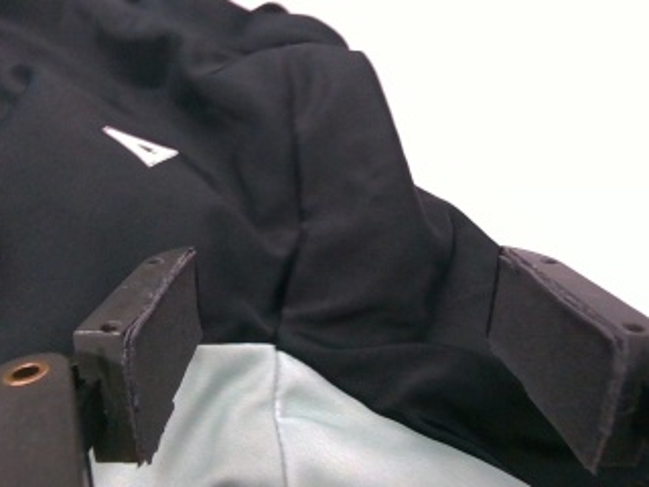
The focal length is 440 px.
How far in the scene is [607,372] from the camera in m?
0.07

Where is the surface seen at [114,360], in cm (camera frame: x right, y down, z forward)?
(-3.1, 1.7, 6.4)

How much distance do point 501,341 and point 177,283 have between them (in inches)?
2.73

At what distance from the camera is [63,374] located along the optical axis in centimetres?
6.1

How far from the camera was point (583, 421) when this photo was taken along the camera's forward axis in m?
0.07

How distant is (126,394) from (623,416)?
7.5 cm

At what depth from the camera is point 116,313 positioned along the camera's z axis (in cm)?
7.0

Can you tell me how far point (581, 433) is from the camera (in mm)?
74

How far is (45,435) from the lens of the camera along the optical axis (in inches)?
1.98

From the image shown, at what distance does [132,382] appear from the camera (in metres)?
0.07

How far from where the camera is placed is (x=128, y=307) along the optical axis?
72 millimetres

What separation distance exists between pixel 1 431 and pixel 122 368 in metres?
0.02

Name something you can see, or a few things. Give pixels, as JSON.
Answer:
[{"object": "green band", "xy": [282, 427]}]

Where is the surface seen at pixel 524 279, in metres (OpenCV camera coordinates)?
(0.039, 0.007, 0.089)
